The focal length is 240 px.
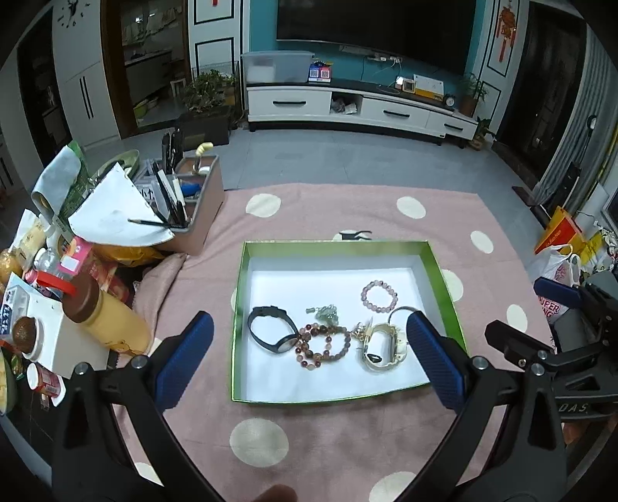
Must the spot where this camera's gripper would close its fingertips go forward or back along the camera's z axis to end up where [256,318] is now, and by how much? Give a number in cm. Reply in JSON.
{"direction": "forward", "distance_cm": 18.5}

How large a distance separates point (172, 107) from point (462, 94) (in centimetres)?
323.4

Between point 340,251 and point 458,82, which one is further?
point 458,82

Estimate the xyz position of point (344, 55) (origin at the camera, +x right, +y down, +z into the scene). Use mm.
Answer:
(286, -1514, 1434)

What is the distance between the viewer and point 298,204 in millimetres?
473

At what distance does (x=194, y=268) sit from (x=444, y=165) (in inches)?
73.92

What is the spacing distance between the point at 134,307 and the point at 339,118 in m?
1.750

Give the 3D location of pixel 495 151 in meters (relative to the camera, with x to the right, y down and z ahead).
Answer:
(2.222, -1.110, 2.015)

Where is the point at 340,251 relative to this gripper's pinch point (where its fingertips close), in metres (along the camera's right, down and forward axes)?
(0.046, -0.026, 0.207)

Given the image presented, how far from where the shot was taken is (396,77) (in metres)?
1.562

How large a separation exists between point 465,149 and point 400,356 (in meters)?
2.454

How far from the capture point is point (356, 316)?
0.328m

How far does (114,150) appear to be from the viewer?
1.577 metres

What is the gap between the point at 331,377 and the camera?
270 millimetres

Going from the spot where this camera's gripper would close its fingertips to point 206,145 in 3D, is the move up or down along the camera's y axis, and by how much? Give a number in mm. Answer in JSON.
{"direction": "up", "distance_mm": 173}

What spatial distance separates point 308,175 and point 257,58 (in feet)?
3.035

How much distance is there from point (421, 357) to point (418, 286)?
303 mm

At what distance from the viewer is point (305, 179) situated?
1.286 m

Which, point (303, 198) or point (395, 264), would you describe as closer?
point (395, 264)

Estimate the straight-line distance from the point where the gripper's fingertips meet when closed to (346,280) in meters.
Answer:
0.243

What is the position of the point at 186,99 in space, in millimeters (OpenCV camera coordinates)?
(-920, -1094, 1363)

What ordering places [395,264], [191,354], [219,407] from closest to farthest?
[191,354] → [219,407] → [395,264]

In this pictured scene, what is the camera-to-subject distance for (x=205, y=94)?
1.372 m

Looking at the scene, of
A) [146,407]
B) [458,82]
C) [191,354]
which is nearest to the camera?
[146,407]

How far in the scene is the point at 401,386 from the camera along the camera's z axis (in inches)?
10.28

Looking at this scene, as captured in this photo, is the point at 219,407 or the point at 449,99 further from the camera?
the point at 449,99

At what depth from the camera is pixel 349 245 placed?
1.078 ft
